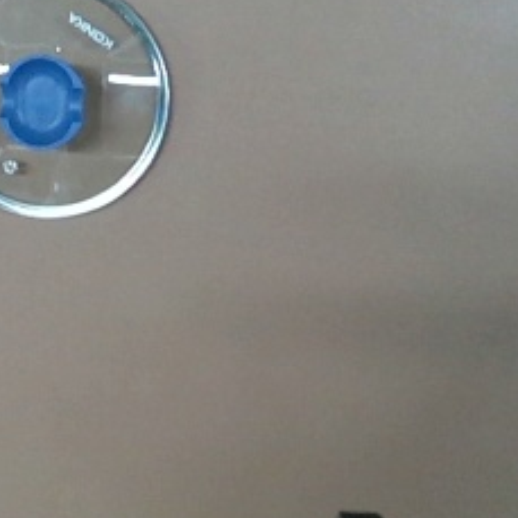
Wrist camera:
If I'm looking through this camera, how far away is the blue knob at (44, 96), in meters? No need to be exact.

Around 0.57 meters.

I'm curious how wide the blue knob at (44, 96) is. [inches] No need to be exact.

Just about 2 inches.

